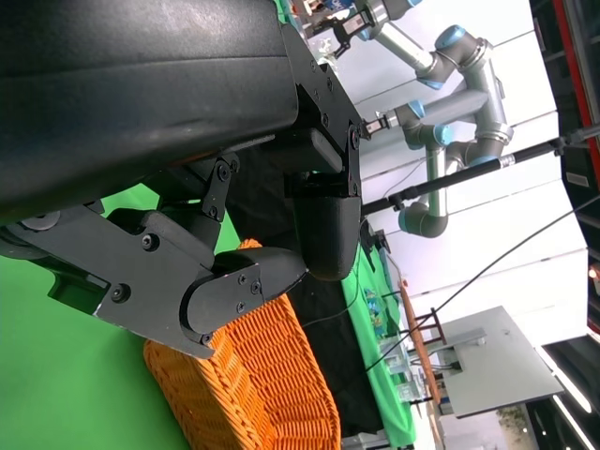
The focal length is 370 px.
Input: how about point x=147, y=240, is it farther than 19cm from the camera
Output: no
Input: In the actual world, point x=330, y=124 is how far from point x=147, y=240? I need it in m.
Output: roughly 0.067m
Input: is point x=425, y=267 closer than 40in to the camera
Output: no
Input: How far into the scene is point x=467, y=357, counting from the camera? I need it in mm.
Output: About 1481mm from the camera.
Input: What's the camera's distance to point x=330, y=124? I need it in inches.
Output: The camera is 4.7in from point x=330, y=124.
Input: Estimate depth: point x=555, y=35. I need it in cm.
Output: 362.3cm, roughly.
